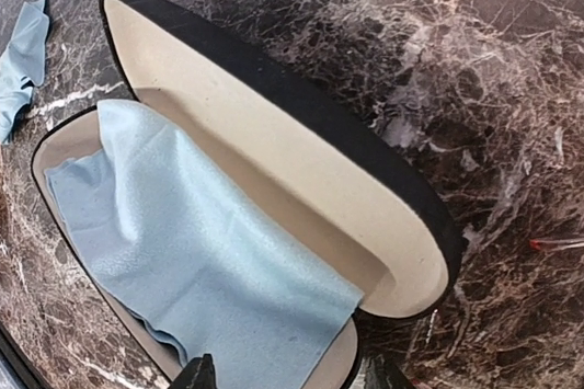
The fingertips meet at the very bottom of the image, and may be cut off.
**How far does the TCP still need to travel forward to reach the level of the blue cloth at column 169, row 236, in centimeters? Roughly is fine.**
About 4 centimeters, forward only.

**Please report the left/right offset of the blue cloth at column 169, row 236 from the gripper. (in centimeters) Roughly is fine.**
4 centimeters to the left, more or less.

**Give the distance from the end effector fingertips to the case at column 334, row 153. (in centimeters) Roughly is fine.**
Estimated at 6 centimeters.

